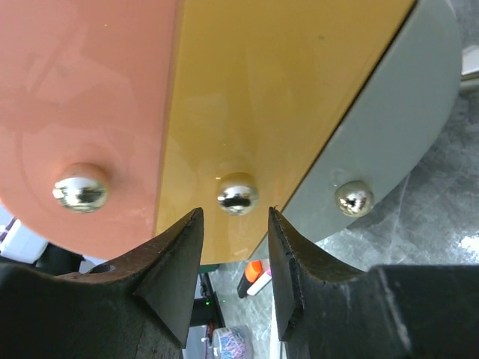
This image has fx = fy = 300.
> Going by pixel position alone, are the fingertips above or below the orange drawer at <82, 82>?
The fingertips appear below the orange drawer at <82, 82> in the photo.
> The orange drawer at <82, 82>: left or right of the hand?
I'm going with left.
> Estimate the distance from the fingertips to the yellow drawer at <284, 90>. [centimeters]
Distance is 6.5 centimetres.
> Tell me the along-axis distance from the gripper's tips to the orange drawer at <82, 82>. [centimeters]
1.4 centimetres ahead.
